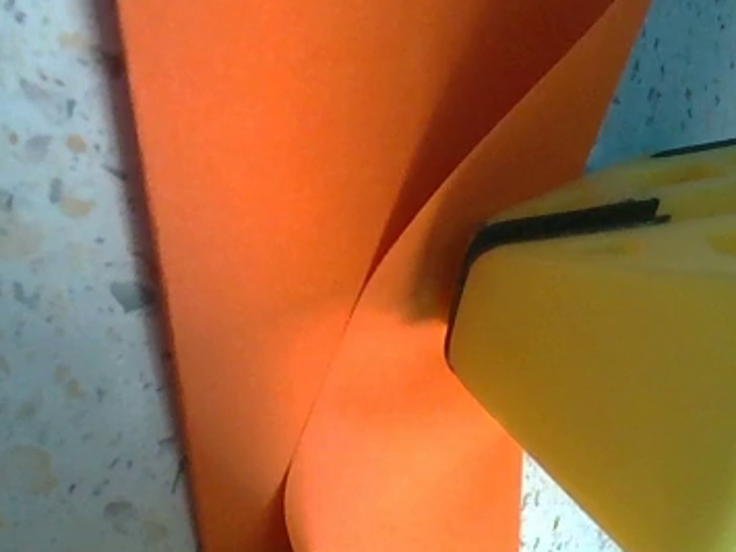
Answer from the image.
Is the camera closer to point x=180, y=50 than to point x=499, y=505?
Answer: yes
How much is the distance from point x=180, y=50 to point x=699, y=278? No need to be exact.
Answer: 5 centimetres
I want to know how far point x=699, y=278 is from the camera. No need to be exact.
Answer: 7 centimetres
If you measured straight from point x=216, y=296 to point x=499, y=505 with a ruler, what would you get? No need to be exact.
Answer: 7 centimetres
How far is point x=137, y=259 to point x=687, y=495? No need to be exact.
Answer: 5 centimetres
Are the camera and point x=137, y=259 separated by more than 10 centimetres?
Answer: no
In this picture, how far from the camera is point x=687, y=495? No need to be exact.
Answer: 7 centimetres
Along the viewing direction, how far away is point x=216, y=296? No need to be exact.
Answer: 7 centimetres
